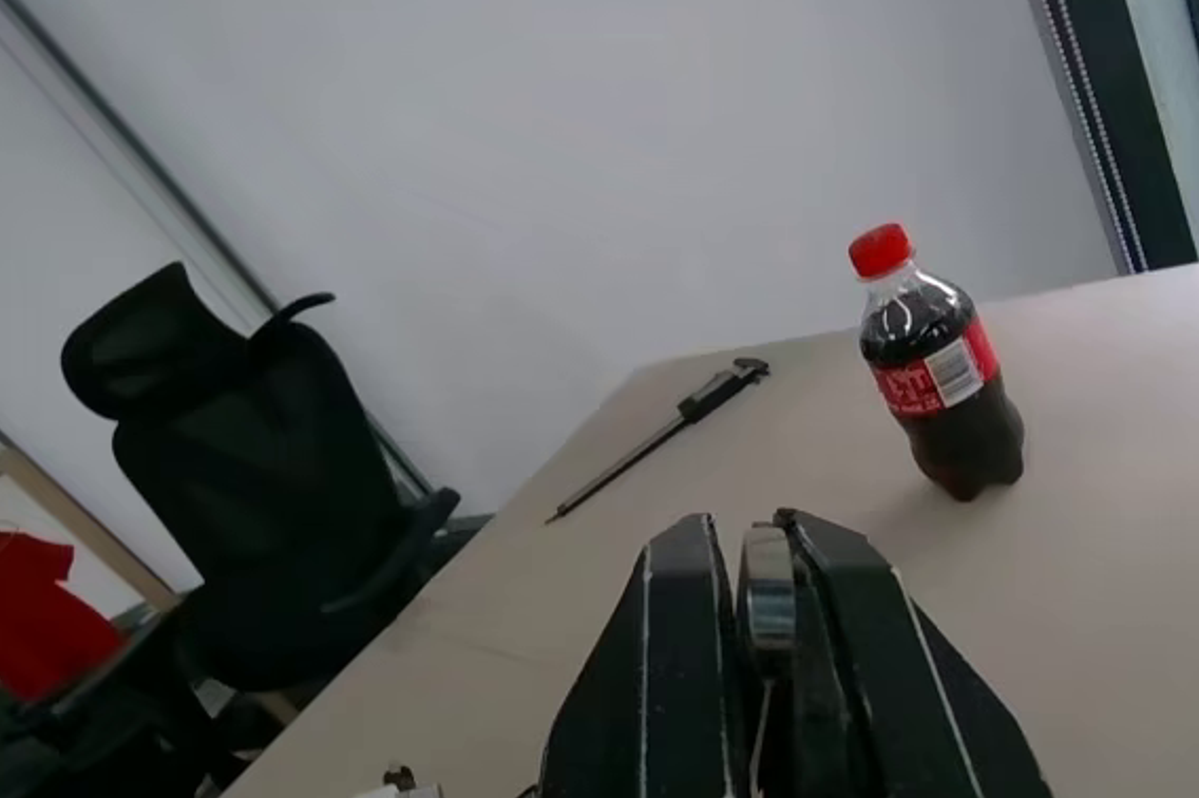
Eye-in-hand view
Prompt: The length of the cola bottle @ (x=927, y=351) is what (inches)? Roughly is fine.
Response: Roughly 6in.

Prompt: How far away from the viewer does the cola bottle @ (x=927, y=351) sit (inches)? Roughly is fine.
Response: Roughly 16in from the viewpoint.

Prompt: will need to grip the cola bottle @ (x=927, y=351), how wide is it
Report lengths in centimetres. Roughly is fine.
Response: Around 6cm across.

